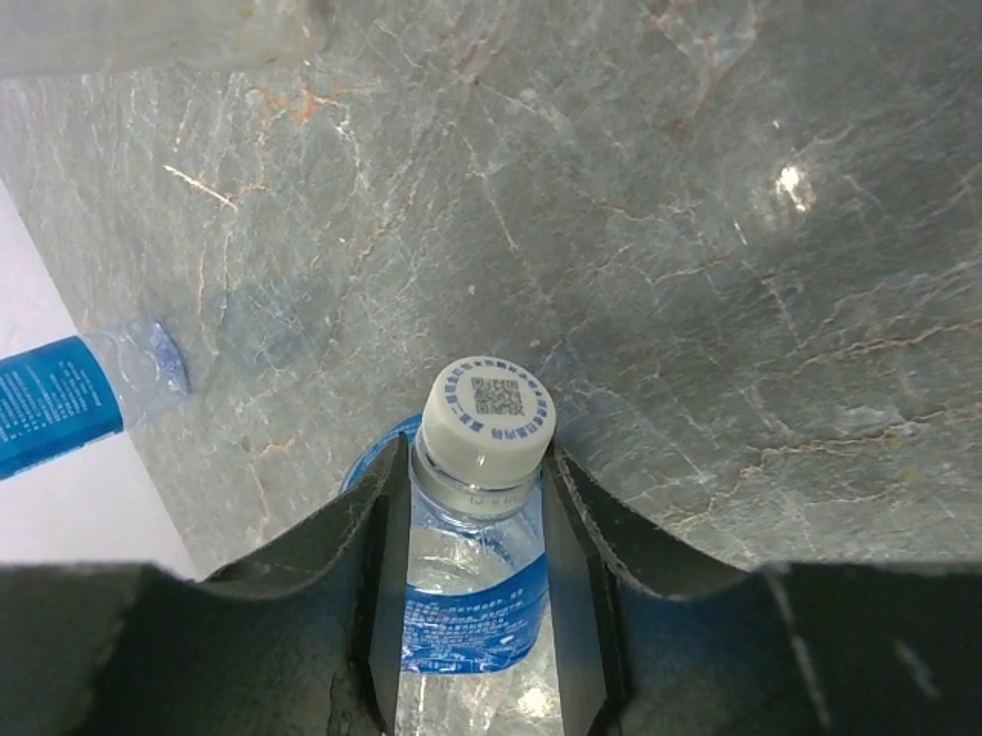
Q: Would a finger opening of 4 cm be too small for the white cap located at (488, 414)? Reply YES or NO.
A: NO
Q: is the white cap located at (488, 414) farther from the camera than the bottle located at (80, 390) or closer? one word please
A: closer
Q: Using the white cap located at (488, 414) as the anchor, say whether the bottle is right or left of it in the image.
A: left
